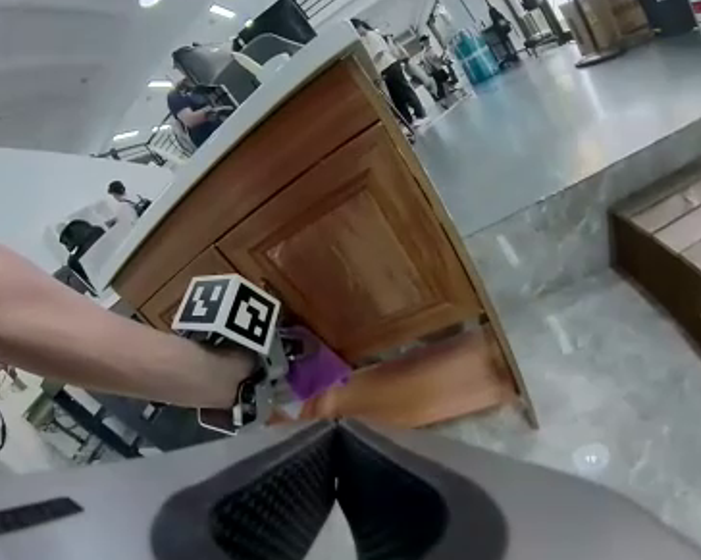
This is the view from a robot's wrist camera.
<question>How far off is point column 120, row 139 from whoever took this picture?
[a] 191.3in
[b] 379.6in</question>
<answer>[a] 191.3in</answer>
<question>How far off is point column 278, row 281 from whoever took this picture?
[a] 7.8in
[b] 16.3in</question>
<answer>[b] 16.3in</answer>
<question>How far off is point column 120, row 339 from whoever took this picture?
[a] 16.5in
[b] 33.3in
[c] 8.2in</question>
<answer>[c] 8.2in</answer>
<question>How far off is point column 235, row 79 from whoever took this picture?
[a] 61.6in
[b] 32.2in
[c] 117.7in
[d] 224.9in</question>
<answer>[b] 32.2in</answer>
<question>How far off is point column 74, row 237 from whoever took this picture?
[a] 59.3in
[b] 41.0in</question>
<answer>[a] 59.3in</answer>
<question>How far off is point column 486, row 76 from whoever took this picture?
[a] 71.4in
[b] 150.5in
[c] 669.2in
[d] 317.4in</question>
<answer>[b] 150.5in</answer>
